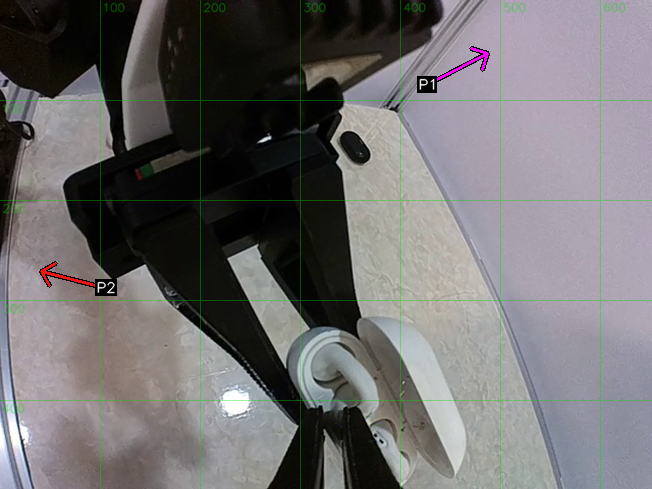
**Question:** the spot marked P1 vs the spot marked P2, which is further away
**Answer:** the spot marked P1

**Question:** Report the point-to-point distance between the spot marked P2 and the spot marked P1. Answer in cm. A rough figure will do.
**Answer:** 78 cm

